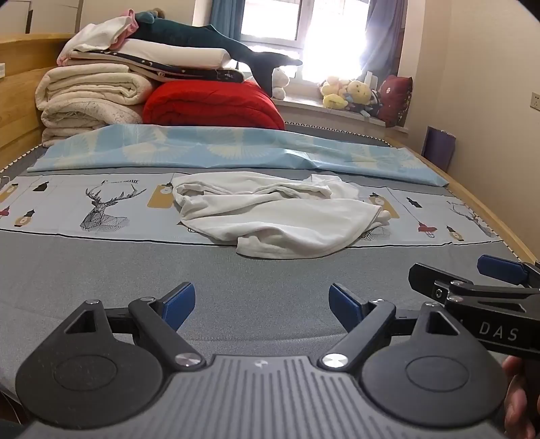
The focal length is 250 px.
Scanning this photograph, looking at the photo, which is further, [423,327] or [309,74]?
[309,74]

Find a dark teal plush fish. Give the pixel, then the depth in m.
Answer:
(203,37), 0.895 m

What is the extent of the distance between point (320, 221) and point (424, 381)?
0.51 m

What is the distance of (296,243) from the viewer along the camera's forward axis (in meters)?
0.46

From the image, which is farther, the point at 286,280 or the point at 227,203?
the point at 227,203

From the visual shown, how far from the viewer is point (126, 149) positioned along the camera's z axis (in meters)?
0.77

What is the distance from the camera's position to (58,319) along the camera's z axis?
0.27 metres

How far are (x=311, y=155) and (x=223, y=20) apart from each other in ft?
4.93

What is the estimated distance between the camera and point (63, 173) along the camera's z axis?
0.65 m

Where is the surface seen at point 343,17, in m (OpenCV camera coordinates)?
(0.755, -1.967, 1.667)

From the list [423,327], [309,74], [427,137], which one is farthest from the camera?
[309,74]

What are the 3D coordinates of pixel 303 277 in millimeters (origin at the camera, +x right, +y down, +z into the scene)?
(70, 88, 428)

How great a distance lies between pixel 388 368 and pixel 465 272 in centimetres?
64.3

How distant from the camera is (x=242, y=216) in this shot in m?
0.54

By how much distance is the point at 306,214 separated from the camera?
22.12 inches

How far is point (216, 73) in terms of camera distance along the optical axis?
90.1 centimetres

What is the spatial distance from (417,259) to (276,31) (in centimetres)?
230.8

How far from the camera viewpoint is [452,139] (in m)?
1.21

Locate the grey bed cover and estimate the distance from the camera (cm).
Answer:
(135,270), 38.6 cm

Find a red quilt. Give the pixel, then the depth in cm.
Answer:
(212, 105), 86.8 cm

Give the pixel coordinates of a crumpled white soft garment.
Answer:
(270, 216)
